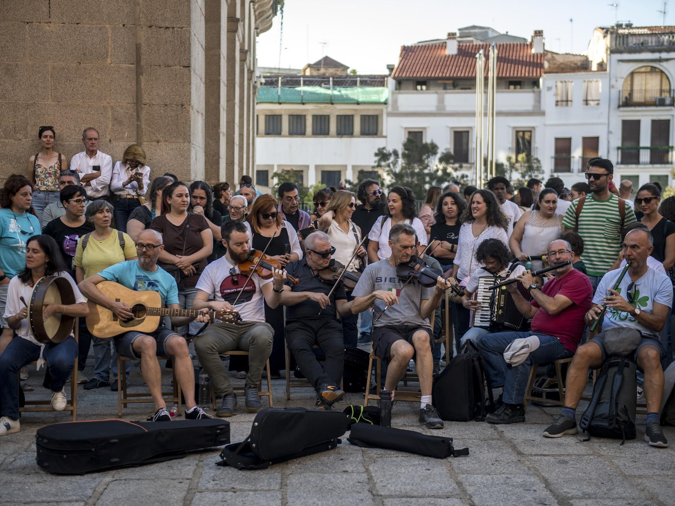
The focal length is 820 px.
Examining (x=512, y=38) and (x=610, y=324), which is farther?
(x=512, y=38)

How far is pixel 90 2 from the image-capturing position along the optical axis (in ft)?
30.1

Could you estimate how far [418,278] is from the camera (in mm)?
6474

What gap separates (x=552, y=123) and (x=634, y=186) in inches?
233

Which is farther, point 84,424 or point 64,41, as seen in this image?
point 64,41

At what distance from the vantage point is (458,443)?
18.3ft

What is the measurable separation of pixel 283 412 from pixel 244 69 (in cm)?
1478

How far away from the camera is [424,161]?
37653 millimetres

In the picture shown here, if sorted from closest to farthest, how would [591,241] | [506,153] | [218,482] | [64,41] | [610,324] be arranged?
[218,482], [610,324], [591,241], [64,41], [506,153]

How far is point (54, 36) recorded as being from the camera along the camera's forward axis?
919 cm

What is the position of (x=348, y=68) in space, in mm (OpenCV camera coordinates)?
(763, -12407, 55298)

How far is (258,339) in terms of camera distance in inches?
252

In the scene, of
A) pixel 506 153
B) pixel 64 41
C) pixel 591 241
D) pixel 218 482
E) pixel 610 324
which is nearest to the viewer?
pixel 218 482

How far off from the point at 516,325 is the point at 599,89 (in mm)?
42124

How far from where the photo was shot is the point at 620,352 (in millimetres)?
5939

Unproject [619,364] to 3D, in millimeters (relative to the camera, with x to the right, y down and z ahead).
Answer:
(1955, 772, 5747)

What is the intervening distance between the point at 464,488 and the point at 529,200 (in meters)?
6.02

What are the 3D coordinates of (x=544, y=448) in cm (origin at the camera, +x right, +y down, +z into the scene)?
(136, 129, 544)

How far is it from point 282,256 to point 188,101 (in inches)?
125

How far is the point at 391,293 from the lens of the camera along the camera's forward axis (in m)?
6.23

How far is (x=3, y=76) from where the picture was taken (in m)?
9.14

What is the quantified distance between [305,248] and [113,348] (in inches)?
124

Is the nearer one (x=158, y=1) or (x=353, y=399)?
(x=353, y=399)
